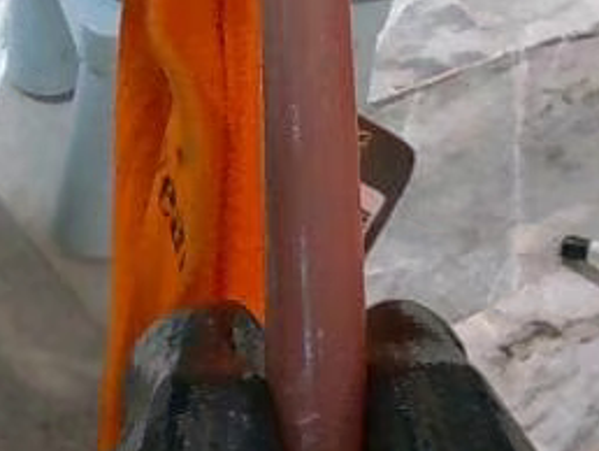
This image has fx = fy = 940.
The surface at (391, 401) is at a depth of 3 inches.
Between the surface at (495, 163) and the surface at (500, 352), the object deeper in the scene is the surface at (495, 163).
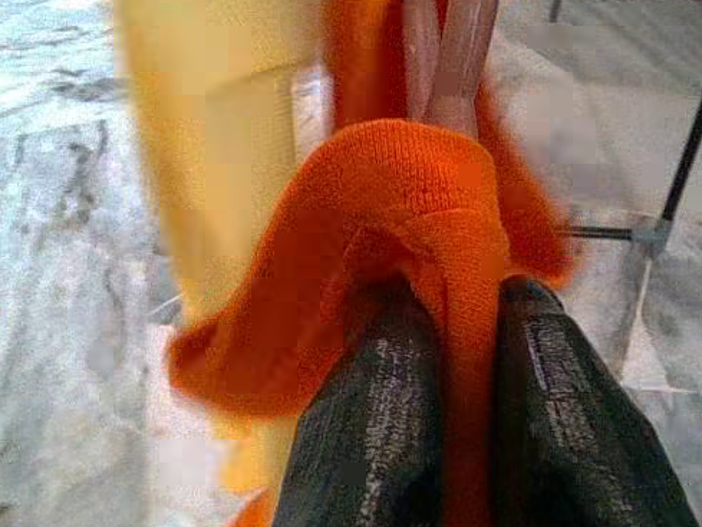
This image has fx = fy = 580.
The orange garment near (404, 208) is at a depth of 3 inches.
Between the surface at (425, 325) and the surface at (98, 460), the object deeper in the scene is the surface at (98, 460).
